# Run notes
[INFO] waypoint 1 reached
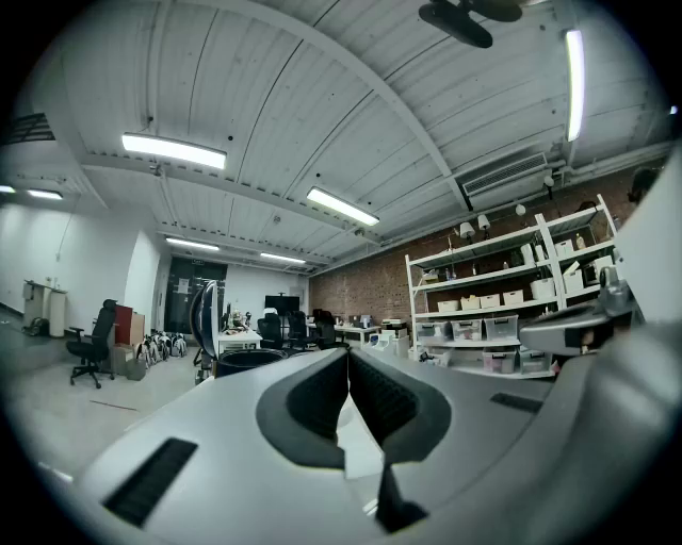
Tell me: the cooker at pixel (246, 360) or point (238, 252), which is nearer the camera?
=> cooker at pixel (246, 360)
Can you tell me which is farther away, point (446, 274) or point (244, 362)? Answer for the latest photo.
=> point (446, 274)
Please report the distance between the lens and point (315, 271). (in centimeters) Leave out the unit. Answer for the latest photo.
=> 556
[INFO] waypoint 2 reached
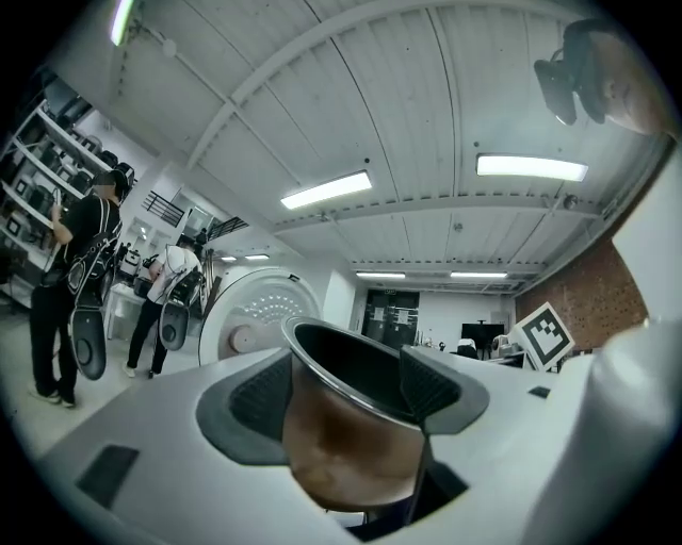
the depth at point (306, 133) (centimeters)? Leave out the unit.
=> 135
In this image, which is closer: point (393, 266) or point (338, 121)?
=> point (338, 121)
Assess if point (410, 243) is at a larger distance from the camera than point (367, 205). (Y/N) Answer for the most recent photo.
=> Y
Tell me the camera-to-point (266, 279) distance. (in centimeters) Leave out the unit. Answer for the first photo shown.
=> 480
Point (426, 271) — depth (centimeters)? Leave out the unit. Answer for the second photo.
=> 344
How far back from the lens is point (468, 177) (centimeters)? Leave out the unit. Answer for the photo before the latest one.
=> 178
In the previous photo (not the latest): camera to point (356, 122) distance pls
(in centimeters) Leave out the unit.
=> 126
